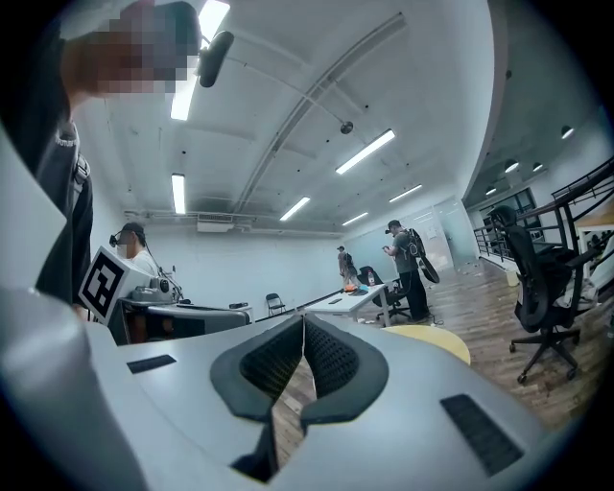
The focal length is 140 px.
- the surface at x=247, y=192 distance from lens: 348 centimeters
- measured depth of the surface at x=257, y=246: 486 centimeters
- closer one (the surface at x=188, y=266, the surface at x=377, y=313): The surface at x=377, y=313
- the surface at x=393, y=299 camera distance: 205 centimeters
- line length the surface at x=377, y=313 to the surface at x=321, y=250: 410 centimeters
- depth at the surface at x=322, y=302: 166 centimeters
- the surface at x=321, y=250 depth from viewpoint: 654 centimeters
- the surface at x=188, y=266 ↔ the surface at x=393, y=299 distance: 491 centimeters
